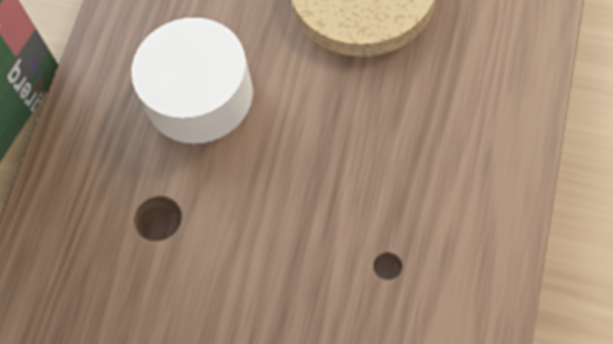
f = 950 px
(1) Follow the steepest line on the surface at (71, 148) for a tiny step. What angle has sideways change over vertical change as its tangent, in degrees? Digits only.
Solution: 90
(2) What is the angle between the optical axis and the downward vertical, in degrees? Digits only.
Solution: 25
